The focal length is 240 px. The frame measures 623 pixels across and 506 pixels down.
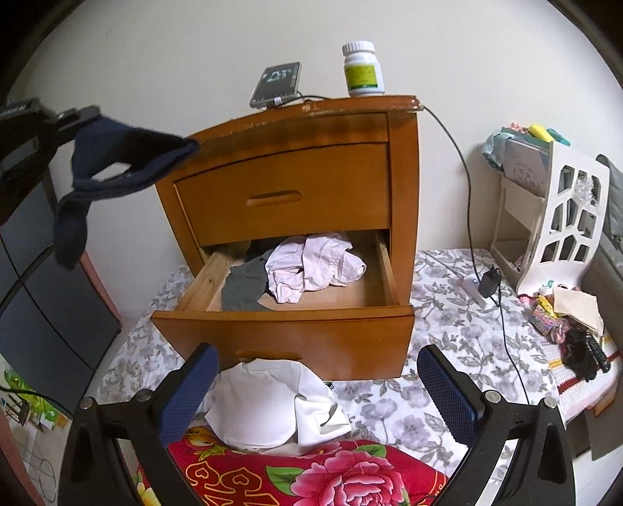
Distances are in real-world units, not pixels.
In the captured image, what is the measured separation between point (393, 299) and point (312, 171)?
22.7cm

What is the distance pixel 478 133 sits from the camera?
1.748 feet

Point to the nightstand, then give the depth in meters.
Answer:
(296, 195), 0.380 meters

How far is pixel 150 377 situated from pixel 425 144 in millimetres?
1058

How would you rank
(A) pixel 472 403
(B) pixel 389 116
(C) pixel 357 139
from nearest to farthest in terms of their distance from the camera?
(A) pixel 472 403
(B) pixel 389 116
(C) pixel 357 139

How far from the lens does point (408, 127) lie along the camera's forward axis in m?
0.279

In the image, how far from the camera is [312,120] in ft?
0.965

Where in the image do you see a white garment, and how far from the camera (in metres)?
[273,409], 0.292 metres

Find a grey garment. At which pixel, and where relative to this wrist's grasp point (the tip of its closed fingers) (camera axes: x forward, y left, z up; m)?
(245, 288), offset (0.298, 0.130, 0.010)

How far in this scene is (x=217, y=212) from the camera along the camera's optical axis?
1.333ft

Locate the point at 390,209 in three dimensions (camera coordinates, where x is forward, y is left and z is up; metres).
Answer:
(0.371, -0.123, 0.106)

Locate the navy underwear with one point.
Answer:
[117, 156]

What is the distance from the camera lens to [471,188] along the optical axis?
646 millimetres

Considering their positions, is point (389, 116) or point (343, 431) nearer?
point (389, 116)

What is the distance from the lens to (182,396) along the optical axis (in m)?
0.074

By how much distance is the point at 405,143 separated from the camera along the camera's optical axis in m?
0.295

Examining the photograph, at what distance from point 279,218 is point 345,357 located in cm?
25.3

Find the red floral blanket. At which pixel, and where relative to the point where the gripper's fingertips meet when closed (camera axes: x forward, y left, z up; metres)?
(312, 475), offset (0.075, 0.005, -0.196)

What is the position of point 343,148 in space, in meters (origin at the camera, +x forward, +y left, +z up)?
(0.318, -0.041, 0.187)

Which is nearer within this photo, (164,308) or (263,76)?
(263,76)

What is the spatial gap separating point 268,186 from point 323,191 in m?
0.091

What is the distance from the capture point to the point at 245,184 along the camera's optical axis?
369 mm

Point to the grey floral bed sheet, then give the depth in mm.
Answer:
(448, 331), 507 mm
